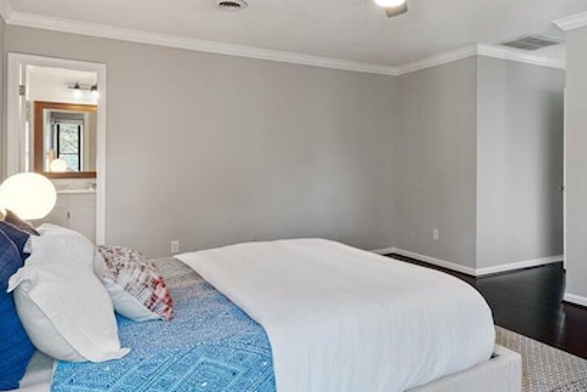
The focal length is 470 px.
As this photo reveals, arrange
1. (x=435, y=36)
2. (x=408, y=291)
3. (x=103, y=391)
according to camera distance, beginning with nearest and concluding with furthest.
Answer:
1. (x=103, y=391)
2. (x=408, y=291)
3. (x=435, y=36)

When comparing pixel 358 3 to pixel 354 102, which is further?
pixel 354 102

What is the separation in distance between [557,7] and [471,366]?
2.92 metres

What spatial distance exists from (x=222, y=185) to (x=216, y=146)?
400 millimetres

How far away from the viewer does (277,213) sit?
519cm

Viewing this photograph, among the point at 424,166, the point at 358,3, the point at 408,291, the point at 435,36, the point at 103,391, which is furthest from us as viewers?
the point at 424,166

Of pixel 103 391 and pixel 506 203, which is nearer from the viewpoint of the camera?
pixel 103 391

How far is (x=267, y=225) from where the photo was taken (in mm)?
5135

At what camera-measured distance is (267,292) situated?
2153mm

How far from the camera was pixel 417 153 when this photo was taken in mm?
5501

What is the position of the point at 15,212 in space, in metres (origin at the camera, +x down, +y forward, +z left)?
(0.08, 2.83, 1.56)

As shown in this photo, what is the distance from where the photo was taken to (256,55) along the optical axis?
4.93 m

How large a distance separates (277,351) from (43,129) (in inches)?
189

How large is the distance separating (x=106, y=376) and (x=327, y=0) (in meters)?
2.88

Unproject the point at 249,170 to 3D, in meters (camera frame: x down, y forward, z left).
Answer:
(-0.28, 5.02, 0.45)

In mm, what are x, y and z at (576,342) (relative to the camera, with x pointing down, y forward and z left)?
(996, 3085, -1927)

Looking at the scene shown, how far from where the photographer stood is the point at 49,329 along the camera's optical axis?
1597 mm

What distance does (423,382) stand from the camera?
6.48ft

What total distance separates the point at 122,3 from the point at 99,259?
2.35 metres

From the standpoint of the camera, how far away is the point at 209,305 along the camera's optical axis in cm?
210

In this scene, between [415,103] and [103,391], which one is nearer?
[103,391]

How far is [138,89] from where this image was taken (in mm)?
4426

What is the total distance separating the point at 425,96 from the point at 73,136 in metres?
4.11
